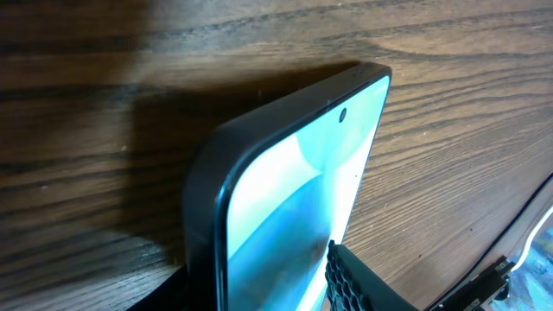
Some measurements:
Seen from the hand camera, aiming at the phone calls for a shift up.
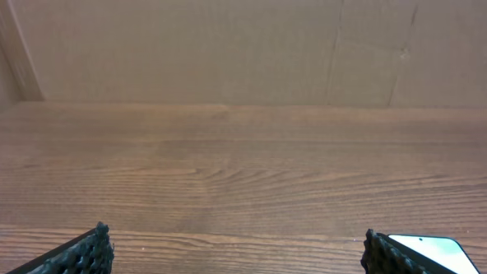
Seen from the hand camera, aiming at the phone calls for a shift down.
